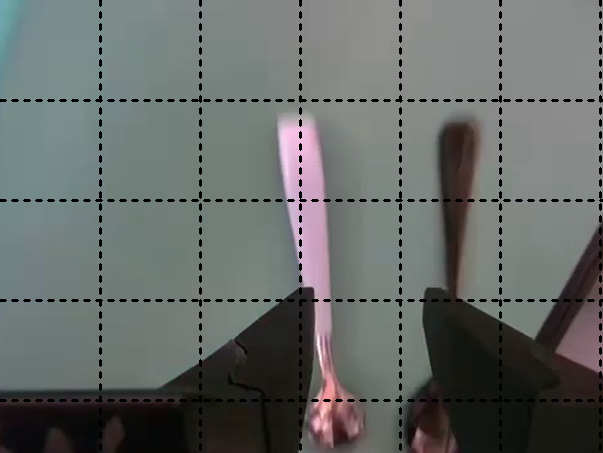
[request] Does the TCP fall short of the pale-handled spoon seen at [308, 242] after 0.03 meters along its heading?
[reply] Yes
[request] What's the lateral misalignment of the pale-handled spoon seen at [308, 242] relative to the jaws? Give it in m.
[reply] 0.02 meters left, approximately.
